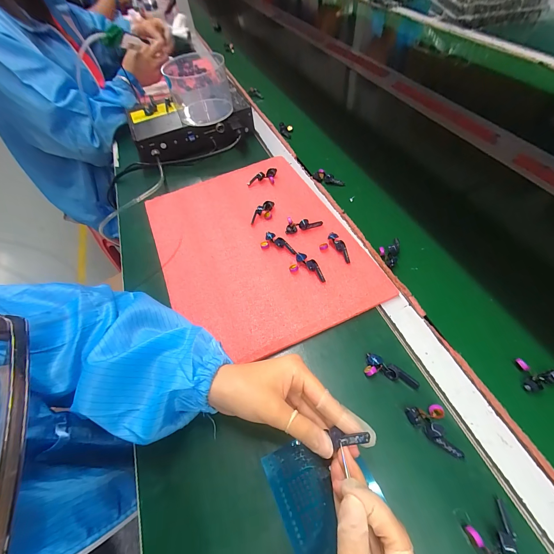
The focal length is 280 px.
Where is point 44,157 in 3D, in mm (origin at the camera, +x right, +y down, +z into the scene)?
(-557, -286, 663)

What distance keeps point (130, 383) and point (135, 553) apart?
0.744ft

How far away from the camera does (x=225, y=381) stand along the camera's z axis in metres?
0.235

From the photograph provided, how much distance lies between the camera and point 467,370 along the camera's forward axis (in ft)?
0.949

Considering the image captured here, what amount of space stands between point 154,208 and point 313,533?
0.473 metres

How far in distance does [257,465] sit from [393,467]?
12.2 cm

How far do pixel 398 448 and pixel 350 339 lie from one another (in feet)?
0.358

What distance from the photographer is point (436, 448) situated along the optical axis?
253 mm

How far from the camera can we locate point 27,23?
0.545 metres

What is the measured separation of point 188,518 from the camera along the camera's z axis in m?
0.240

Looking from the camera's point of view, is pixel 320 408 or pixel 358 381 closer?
pixel 320 408

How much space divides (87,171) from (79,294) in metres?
0.566

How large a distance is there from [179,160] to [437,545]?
629mm

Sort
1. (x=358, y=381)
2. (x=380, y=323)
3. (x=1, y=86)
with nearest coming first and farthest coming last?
(x=358, y=381)
(x=380, y=323)
(x=1, y=86)

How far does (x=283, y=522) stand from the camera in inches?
9.15

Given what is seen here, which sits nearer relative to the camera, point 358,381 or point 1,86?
point 358,381

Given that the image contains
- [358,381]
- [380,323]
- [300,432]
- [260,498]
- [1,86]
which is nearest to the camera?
[300,432]

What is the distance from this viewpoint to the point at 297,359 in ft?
0.815

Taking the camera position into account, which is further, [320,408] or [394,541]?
[320,408]

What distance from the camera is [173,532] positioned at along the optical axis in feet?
0.774

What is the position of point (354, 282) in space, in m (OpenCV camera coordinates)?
(0.098, 0.007, 0.351)

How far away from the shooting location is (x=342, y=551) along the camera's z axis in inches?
6.37

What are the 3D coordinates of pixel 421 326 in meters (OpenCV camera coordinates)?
(0.167, 0.057, 0.320)
